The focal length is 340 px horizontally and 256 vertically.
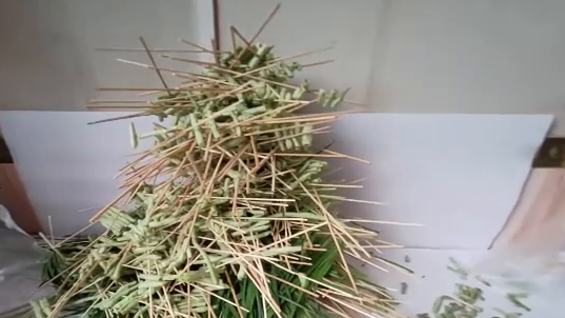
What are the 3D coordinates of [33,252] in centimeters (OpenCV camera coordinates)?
(-39.0, 18.7, 46.0)

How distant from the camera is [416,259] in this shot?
69.6 cm

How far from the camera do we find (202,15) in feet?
2.13

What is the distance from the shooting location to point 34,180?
0.73 m

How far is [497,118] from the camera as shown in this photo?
66.0 centimetres

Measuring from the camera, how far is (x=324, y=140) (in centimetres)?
53.8

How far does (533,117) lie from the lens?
658 millimetres

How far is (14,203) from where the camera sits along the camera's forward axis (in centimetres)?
75.5

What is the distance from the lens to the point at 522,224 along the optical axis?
0.72 metres

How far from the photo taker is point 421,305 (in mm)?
508
